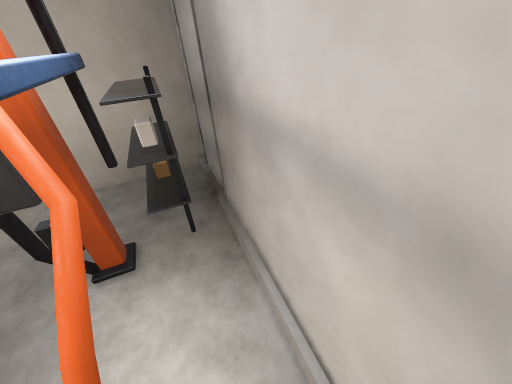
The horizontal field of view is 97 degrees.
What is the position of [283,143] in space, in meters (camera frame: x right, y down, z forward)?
(0.120, -0.211, 0.987)

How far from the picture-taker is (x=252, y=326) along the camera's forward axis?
1.643m

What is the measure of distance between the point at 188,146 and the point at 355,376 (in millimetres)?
3407

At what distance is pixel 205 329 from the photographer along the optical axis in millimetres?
1648

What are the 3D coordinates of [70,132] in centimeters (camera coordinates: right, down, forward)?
(-239.8, -76.9, 293.3)

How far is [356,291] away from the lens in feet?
2.570

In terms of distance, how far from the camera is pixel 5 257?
2.374 metres

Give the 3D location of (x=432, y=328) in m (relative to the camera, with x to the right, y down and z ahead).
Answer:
(0.418, 0.323, 0.537)

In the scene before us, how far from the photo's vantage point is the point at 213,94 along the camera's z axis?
6.394 feet

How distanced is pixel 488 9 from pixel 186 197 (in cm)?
217.5

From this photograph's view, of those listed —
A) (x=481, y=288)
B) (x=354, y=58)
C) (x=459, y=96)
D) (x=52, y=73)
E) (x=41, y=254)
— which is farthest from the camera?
(x=41, y=254)

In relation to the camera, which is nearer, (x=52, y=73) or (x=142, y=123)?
(x=52, y=73)

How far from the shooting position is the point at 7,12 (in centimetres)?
224.8

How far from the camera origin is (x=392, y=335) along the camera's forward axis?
67.4 centimetres

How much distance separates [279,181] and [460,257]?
0.779 meters

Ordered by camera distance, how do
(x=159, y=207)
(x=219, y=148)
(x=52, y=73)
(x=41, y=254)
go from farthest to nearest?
1. (x=219, y=148)
2. (x=159, y=207)
3. (x=41, y=254)
4. (x=52, y=73)

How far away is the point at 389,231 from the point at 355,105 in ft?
1.081

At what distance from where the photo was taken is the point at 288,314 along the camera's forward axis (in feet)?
4.982

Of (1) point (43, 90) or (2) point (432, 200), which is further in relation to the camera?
(1) point (43, 90)

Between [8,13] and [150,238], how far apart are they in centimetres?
263.8

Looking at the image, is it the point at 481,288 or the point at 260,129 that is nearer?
the point at 481,288

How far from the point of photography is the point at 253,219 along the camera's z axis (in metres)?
1.852

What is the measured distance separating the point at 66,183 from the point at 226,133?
3.965 ft
